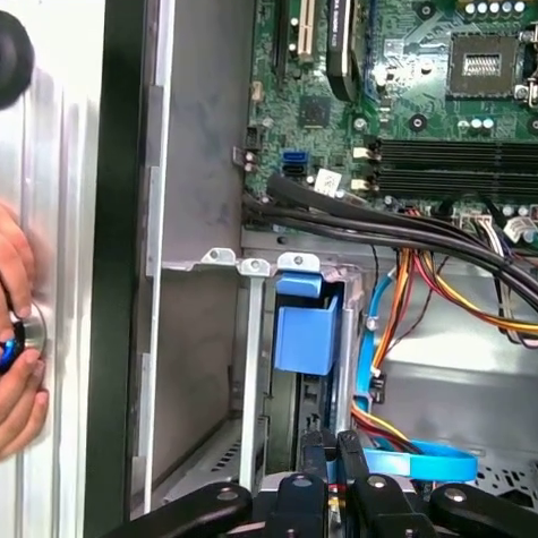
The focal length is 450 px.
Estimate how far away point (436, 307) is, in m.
0.32
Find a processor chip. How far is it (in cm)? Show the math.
Pixel: (483, 59)
Edge pixels: (450, 64), (514, 68)
Span in the image = sqrt((514 - 450)^2 + (68 - 64)^2) = 64 px
Actual span ≈ 4.1 cm
Distance from the camera = focal length * actual span / span in the image = 450 * 4.1 / 64 = 28.8 cm
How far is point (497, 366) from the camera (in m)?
0.31
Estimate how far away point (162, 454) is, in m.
0.23
